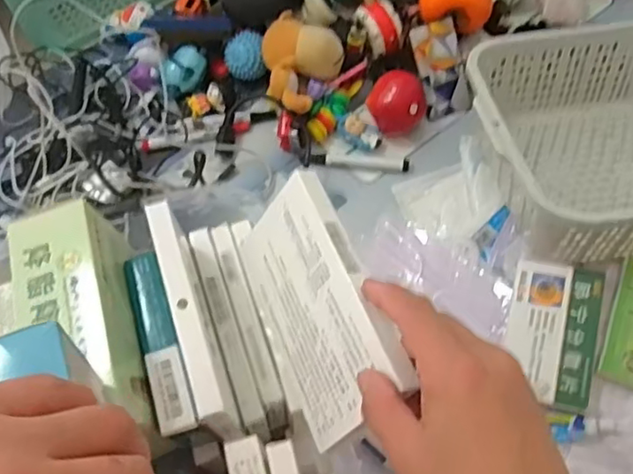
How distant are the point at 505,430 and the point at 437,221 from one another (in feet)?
1.515

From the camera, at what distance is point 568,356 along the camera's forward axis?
0.577m

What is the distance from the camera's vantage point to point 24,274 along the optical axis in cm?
37.3

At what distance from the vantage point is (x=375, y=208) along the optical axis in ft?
2.371

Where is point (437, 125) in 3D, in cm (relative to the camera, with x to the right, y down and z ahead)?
(14.7, -13.6, 76.5)

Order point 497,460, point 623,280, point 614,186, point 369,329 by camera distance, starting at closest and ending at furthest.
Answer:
point 497,460 → point 369,329 → point 623,280 → point 614,186

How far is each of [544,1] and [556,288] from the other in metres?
0.423

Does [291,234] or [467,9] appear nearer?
[291,234]

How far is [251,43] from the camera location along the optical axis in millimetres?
778

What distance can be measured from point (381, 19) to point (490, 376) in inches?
23.45

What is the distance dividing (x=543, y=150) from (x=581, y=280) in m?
0.191

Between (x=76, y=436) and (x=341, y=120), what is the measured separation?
23.81 inches

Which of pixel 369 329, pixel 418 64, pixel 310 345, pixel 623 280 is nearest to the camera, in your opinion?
pixel 369 329

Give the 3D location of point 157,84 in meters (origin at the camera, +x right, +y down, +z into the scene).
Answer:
(-0.203, -0.195, 0.805)

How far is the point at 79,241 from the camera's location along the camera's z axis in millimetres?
384

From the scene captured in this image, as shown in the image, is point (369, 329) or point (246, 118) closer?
point (369, 329)

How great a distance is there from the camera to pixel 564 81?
73.0cm

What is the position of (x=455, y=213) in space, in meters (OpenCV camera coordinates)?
(0.157, -0.026, 0.707)

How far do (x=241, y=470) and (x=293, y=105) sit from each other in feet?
1.566

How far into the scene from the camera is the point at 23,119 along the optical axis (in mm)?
801

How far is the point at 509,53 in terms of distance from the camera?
27.25 inches

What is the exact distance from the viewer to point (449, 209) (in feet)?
2.336

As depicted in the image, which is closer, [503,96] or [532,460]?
[532,460]
